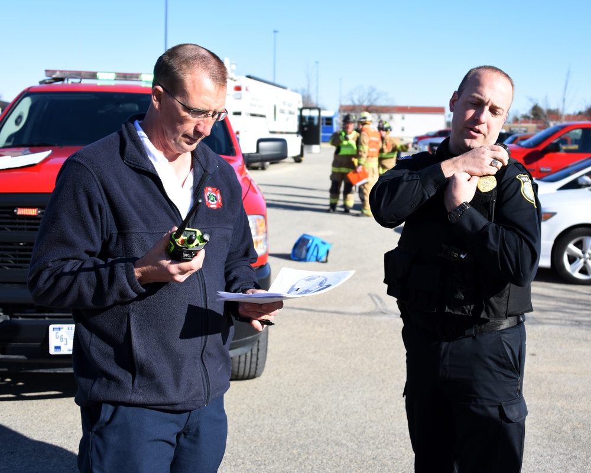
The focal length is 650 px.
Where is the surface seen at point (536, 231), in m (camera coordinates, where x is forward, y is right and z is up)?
(2.33, 0.87, 0.02)

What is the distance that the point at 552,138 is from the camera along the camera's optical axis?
13883mm

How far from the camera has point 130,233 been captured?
2.00m

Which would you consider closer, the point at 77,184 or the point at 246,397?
the point at 77,184

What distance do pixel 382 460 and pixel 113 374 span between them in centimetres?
212

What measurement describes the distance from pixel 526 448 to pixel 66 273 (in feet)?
9.90

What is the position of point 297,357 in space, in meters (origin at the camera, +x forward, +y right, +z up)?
(5.31, 0.02, -0.99)

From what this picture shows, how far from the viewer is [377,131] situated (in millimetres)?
13180

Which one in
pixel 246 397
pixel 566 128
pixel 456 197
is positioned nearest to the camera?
pixel 456 197

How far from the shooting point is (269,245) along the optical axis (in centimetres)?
1016

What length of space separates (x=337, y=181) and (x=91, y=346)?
11709 mm

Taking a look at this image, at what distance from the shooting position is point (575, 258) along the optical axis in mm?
7855

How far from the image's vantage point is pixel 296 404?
4367mm

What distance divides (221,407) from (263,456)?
1.56 meters

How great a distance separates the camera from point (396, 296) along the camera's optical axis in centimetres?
260

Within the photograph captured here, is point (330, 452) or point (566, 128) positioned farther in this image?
point (566, 128)

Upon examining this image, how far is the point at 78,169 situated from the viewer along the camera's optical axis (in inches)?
77.0

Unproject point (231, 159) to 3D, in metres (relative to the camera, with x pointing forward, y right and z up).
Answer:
(5.27, -0.52, 0.63)

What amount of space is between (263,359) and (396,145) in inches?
391

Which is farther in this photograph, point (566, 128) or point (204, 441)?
point (566, 128)

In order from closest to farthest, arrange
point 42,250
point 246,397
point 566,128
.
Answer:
point 42,250, point 246,397, point 566,128

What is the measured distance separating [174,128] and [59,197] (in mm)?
417

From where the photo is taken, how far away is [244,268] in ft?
7.88
